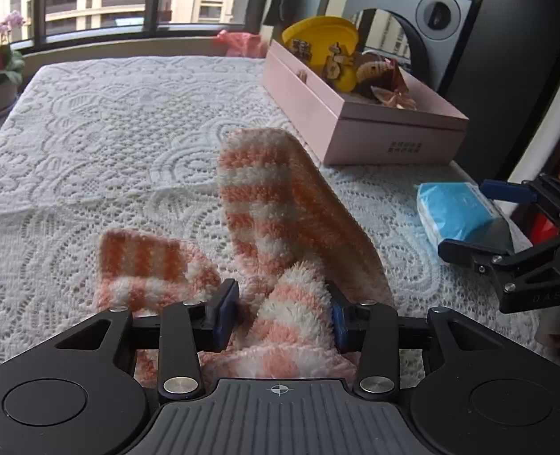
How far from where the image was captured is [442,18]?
879mm

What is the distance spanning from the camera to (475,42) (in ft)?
2.729

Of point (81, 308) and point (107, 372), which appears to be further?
point (81, 308)

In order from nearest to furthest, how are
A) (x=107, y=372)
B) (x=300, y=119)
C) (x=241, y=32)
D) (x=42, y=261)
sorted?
1. (x=107, y=372)
2. (x=42, y=261)
3. (x=300, y=119)
4. (x=241, y=32)

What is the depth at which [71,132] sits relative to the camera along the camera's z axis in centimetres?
27.0

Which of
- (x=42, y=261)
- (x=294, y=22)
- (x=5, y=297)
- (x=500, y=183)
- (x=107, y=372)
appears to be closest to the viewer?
(x=107, y=372)

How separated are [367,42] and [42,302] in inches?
52.61

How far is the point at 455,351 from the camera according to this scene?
67 mm

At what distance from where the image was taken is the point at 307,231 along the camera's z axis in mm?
138

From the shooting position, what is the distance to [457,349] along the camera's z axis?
0.220ft

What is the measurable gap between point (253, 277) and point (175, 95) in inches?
12.22

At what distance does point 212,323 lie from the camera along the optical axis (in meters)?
0.091

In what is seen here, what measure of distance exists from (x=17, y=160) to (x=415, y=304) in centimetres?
35.0

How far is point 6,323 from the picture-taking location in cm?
14.0

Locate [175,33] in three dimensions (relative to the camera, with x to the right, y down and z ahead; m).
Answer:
(-0.630, -1.151, 1.681)

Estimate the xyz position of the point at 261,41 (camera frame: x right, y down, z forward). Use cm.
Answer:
(-11.5, -117.8, 189.1)

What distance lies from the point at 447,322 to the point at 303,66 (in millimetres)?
319

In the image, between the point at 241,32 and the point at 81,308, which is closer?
the point at 81,308

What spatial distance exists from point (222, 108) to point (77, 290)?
0.259 m

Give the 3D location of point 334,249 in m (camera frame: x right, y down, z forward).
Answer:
(0.022, 0.009, 0.137)

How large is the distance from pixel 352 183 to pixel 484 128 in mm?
905

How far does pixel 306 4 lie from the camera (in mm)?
1531
